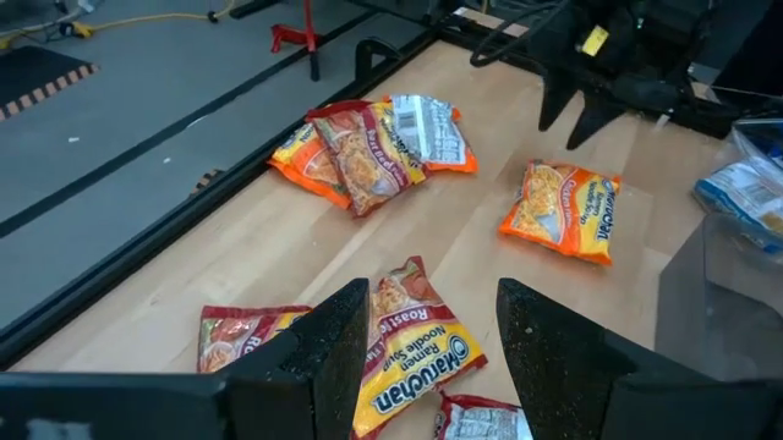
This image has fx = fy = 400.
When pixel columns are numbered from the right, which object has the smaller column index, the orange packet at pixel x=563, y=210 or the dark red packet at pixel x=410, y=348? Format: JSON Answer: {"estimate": "the orange packet"}
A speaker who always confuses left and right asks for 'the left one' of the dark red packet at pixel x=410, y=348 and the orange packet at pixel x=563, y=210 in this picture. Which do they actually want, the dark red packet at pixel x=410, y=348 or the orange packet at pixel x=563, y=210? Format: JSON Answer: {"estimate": "the orange packet"}
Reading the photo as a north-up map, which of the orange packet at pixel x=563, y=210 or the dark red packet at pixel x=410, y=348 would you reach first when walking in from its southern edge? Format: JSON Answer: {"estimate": "the dark red packet"}
